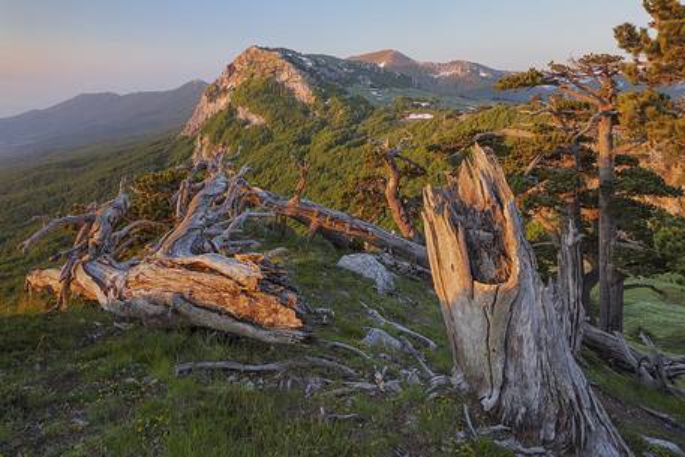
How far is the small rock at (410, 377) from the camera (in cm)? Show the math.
Edge pixels: (400, 373), (419, 373)
Physical span: about 33.3 cm
Span in the image = 419 - 400 = 19 px
Focal length: about 500 px
Depth = focal length * physical span / span in the image = 500 * 33.3 / 19 = 876.3 cm
